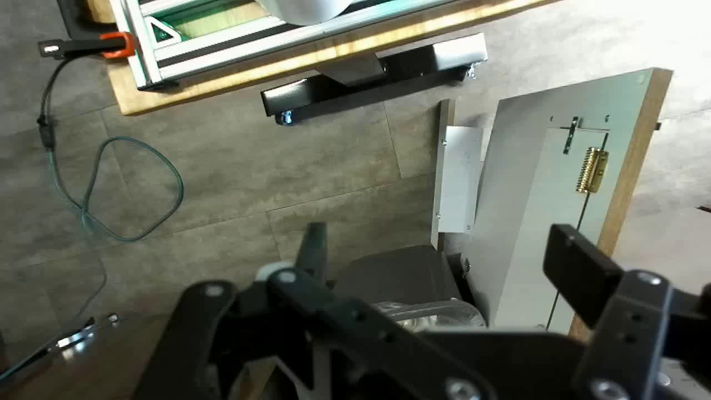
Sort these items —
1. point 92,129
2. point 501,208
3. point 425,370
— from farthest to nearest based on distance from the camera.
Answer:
point 92,129 → point 501,208 → point 425,370

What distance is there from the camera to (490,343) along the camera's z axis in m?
0.092

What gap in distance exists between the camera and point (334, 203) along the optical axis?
1290mm

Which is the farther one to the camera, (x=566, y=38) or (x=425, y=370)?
(x=566, y=38)

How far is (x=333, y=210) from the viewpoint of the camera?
1296 mm

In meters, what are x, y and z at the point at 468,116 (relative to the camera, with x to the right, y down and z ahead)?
(0.320, -0.244, 1.178)

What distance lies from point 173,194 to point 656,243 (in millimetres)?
1421

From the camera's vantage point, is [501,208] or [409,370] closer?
[409,370]

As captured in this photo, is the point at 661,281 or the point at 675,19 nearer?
the point at 661,281

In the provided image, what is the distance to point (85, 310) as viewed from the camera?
149.8cm

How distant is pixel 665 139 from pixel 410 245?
766 millimetres

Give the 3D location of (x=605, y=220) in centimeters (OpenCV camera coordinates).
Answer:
(25.4, 2.0, 41.8)

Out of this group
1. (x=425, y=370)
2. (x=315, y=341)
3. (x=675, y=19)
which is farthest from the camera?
(x=675, y=19)

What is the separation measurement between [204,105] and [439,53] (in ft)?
2.404

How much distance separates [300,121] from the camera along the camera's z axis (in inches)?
49.09

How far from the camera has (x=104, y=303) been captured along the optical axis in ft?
4.859

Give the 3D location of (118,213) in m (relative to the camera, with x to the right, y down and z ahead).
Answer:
(-0.821, 0.042, 1.398)

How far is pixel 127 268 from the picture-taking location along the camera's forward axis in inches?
56.69

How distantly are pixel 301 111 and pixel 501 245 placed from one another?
29.09 inches

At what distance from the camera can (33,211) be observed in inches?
56.59

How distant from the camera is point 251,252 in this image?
1366 mm

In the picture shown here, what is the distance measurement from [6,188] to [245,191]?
0.872 m

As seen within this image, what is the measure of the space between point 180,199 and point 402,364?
1418 millimetres
